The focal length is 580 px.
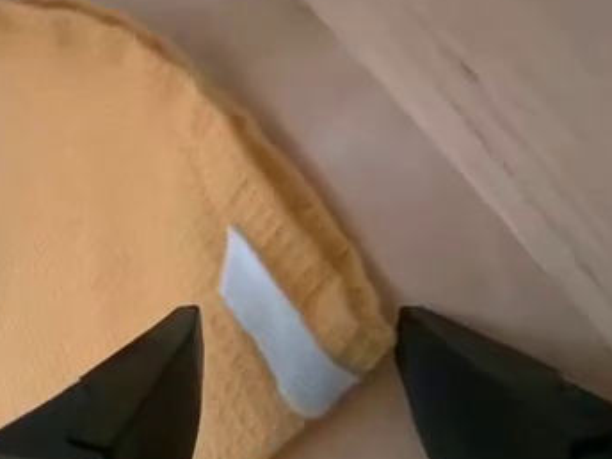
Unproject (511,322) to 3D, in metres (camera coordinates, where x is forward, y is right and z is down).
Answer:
(0.097, 0.033, 0.015)

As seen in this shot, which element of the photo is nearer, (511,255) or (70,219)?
(511,255)

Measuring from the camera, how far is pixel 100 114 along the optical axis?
0.167 meters

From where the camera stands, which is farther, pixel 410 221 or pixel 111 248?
pixel 111 248

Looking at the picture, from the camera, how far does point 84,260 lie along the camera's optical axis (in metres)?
0.167

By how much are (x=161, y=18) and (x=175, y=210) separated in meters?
0.058

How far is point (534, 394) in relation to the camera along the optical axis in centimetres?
7.2

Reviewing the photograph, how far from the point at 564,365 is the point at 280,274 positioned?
0.177 feet

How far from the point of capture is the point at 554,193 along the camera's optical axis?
96 mm

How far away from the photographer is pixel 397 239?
111 millimetres

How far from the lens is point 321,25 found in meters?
0.127

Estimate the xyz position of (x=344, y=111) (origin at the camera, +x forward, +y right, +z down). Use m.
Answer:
(0.121, 0.008, -0.024)

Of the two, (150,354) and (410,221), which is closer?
(150,354)

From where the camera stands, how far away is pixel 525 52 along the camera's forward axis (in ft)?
0.331

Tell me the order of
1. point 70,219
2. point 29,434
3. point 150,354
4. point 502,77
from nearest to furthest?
point 29,434 → point 150,354 → point 502,77 → point 70,219

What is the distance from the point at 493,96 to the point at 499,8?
1.6 centimetres

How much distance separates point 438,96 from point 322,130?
0.084 feet

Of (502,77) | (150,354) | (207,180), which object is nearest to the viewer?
(150,354)

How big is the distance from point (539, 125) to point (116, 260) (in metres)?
0.112

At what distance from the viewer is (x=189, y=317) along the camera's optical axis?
0.098 meters

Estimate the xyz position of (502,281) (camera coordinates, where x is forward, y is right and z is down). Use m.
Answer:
(0.099, 0.032, 0.009)

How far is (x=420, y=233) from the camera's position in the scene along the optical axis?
0.108 m
